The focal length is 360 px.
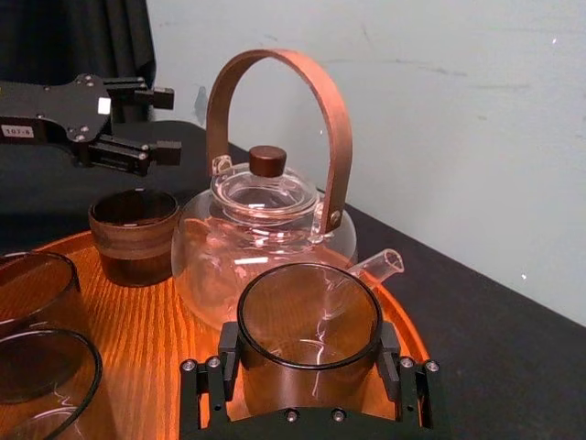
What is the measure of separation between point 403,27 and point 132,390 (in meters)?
0.404

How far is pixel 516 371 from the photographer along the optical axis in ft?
0.846

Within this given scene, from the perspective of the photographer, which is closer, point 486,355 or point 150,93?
point 486,355

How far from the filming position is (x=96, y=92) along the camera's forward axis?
29.2 cm

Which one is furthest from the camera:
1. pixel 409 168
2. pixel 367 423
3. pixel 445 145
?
pixel 409 168

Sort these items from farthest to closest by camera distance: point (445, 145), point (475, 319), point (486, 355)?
point (445, 145) > point (475, 319) > point (486, 355)

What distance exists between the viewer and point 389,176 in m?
0.432

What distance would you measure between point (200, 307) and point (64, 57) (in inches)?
34.58

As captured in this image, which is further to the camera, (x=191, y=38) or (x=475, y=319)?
(x=191, y=38)

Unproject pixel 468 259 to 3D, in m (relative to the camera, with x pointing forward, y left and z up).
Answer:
(0.382, -0.185, -0.036)

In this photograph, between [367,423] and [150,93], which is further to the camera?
[150,93]

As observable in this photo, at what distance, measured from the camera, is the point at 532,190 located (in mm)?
321

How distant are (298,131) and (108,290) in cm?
34.7

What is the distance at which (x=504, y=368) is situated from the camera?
26.0 cm

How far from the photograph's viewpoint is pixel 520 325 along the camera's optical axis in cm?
30.2

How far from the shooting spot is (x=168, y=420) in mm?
203

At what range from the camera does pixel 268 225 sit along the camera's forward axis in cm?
23.9

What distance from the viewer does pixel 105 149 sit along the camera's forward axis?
0.260 m

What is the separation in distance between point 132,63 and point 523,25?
839 mm

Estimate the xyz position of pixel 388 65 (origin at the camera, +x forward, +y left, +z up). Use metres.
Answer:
(0.397, -0.104, 0.177)

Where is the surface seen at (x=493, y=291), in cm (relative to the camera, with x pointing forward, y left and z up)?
(34.1, -18.9, -6.2)

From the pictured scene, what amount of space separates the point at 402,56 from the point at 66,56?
82.7 cm

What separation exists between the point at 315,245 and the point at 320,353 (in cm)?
7.1
